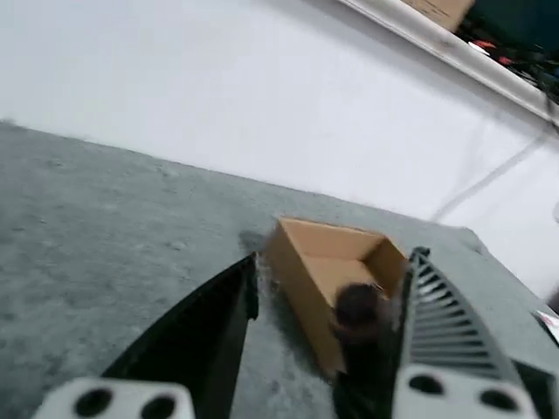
distance from camera to pixel (273,237) (meters)? A rough figure will do.
0.39
Would you say pixel (507,333) or pixel (507,142) is farther from the camera?
pixel (507,142)
Camera distance of pixel (234,199) (meters)? A rough figure will do.
0.45
Guess how far pixel (500,271) is from the lens. I need it in meters. A rough figure will do.
0.62
How far back from the lens is pixel (393,123) (meters)? A rough figure will do.
0.56
